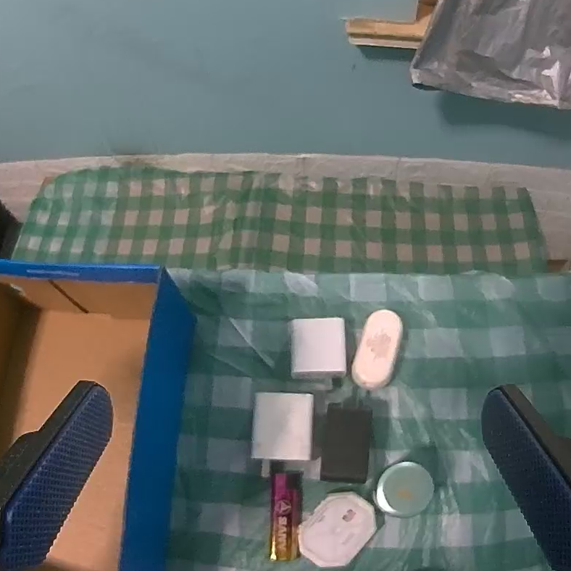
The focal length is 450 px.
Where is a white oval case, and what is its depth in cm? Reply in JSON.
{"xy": [377, 349], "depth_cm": 38.3}
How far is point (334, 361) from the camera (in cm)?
38.1
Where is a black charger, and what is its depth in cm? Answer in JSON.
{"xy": [346, 442], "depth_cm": 33.2}
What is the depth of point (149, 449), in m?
0.300
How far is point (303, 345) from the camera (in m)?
0.389
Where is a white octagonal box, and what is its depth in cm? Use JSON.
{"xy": [338, 528], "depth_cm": 31.4}
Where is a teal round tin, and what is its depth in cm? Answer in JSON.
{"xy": [404, 489], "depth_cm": 29.2}
